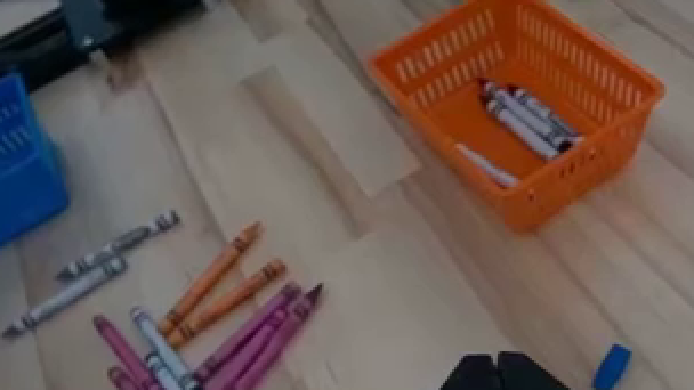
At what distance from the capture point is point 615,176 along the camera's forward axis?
1.422ft

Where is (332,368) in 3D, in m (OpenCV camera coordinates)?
(-0.008, 0.097, 0.412)

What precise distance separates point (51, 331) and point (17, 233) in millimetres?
100

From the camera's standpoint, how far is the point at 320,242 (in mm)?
472

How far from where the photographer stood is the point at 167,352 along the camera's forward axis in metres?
0.444

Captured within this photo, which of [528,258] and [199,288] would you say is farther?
[199,288]

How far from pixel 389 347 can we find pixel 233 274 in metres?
0.122

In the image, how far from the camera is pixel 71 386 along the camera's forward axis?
18.09 inches

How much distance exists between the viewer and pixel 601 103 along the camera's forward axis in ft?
1.454

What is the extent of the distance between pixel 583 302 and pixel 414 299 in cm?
9.5

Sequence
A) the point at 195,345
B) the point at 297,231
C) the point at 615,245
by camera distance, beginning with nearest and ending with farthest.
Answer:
the point at 615,245
the point at 195,345
the point at 297,231

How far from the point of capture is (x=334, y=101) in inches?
21.72

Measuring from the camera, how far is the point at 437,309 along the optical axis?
0.415 metres

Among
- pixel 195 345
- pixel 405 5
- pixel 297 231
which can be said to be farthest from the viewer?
pixel 405 5

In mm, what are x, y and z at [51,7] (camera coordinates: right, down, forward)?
(-280, -177, 755)

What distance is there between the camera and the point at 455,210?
1.492ft

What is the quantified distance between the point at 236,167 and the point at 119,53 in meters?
0.211

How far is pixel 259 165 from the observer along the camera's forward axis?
1.751ft

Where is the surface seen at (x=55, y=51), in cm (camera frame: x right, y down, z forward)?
(-24.6, -12.1, 67.1)

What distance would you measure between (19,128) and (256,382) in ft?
1.053

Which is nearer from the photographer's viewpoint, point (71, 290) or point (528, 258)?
point (528, 258)

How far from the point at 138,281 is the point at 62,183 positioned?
0.357 ft

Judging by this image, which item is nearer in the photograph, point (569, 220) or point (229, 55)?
point (569, 220)
